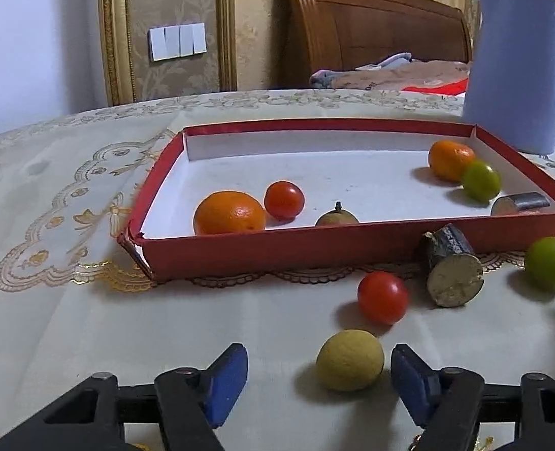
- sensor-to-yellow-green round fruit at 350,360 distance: 142 mm
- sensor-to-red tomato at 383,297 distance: 177 mm
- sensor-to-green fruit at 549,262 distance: 187 mm
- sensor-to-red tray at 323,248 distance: 210 mm
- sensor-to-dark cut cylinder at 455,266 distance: 183 mm
